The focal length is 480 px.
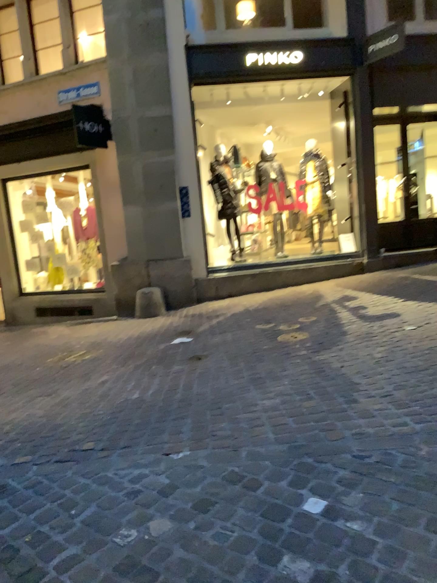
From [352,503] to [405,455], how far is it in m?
0.42

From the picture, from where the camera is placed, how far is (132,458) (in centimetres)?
244

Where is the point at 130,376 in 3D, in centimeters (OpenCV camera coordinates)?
(-73, 75, 402)

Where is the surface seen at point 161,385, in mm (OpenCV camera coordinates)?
(-421, 751, 3641)

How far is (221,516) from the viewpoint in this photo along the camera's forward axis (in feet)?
6.15

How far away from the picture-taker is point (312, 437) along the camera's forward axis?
7.83ft

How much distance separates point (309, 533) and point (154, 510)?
64 cm

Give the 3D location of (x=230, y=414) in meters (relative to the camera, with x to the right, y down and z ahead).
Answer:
(0.07, 0.76, 2.84)

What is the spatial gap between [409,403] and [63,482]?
183 centimetres

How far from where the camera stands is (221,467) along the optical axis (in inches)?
88.0

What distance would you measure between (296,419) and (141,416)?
0.97m

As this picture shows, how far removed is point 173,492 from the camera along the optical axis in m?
2.09

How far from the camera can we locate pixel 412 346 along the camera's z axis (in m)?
3.63

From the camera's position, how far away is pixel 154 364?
14.1ft

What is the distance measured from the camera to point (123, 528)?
1894 mm

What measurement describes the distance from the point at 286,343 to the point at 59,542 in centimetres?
274

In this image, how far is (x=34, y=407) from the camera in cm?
346
